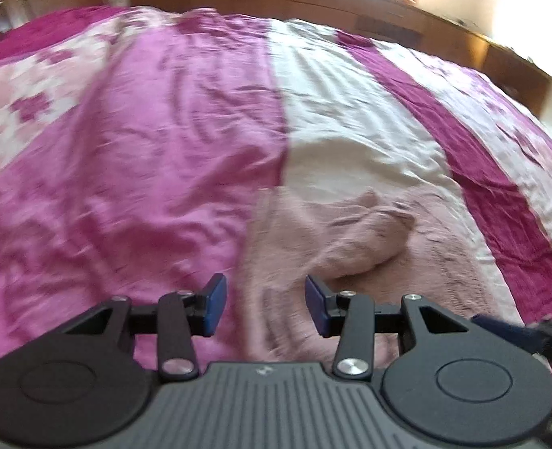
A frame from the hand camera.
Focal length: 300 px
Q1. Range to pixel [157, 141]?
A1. 34.8cm.

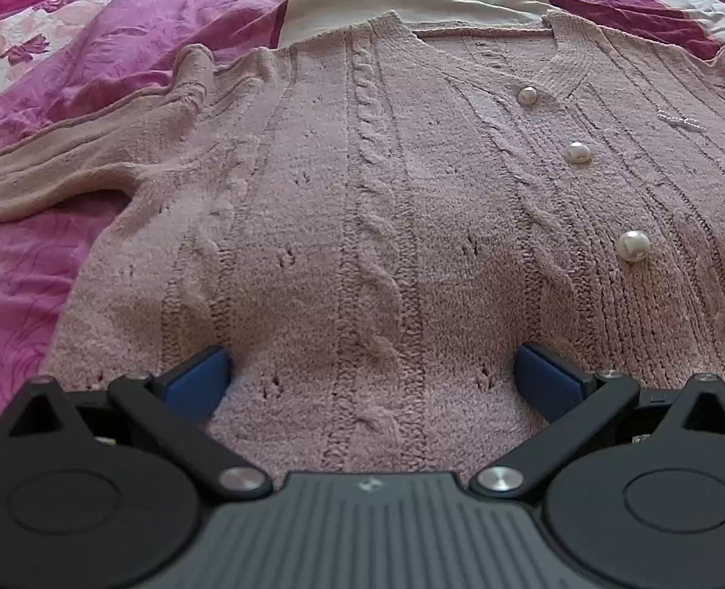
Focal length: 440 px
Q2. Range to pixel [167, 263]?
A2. 16.6cm.

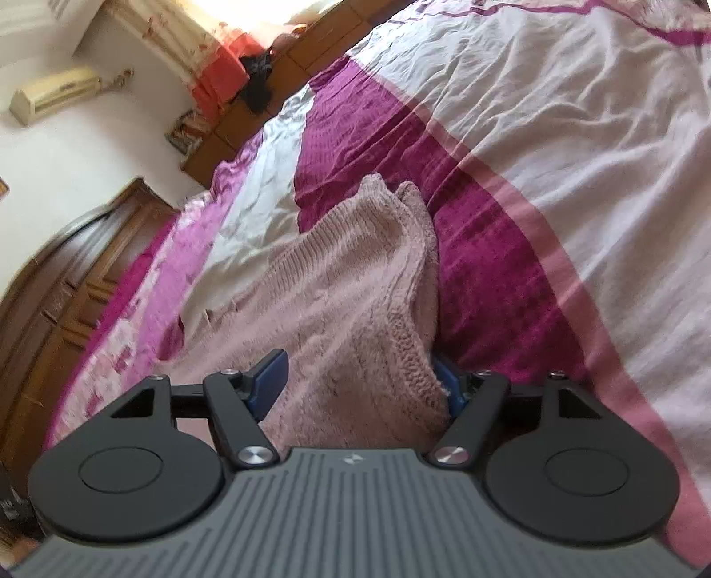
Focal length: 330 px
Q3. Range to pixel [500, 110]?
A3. 19.9cm.

